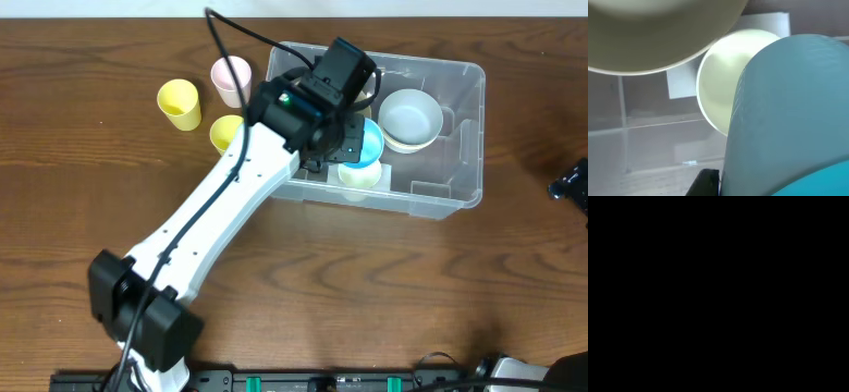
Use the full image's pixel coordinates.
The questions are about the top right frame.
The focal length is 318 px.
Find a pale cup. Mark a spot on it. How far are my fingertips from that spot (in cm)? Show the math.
Where the fingertips would meet: pixel (713, 184), depth ≈ 9.5 cm
Pale cup: pixel (725, 80), depth ≈ 30.1 cm
Ahead = object depth - fingertip depth = 30.1 - 9.5 = 20.6 cm
Right of the fingertips ≈ 1.0 cm
Down from the fingertips ≈ -2.6 cm
Total distance = √(ahead² + right² + down²) = √(20.6² + 1.0² + (-2.6)²) = 20.8 cm
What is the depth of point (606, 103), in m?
0.29
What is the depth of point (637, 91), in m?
0.29
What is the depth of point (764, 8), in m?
0.30
